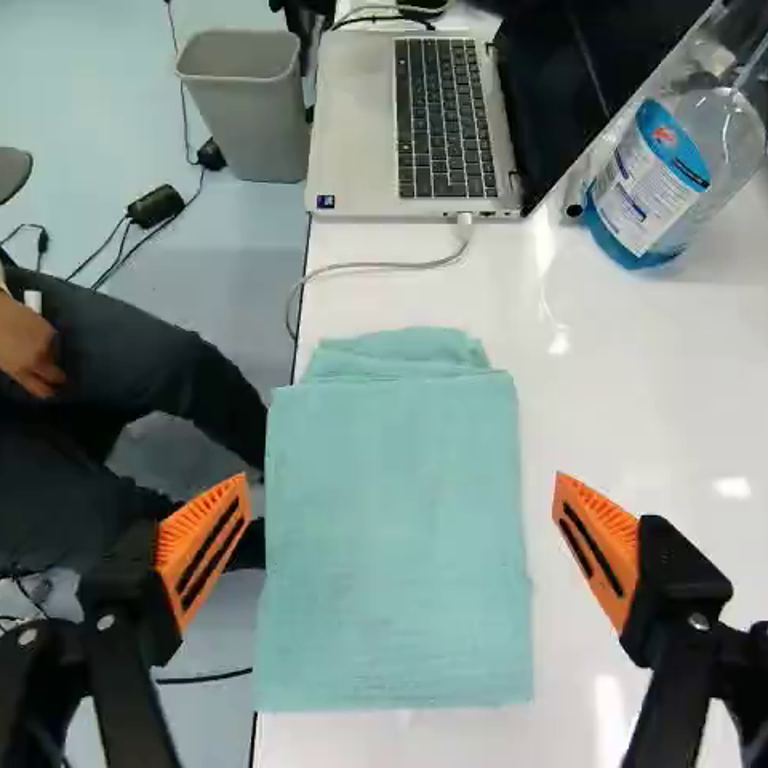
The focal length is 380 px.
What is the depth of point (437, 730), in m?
0.241
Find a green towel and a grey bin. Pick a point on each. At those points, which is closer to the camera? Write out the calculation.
Green towel: pixel (397, 576), depth ≈ 26.7 cm
Grey bin: pixel (247, 101), depth ≈ 115.5 cm
Comparison: 26.7 < 115.5
Closer: green towel
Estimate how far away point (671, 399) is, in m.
0.329
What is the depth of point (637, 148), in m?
0.313
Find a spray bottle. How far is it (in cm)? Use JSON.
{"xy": [676, 167], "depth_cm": 29.1}
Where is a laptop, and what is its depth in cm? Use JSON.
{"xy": [420, 128], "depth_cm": 42.7}
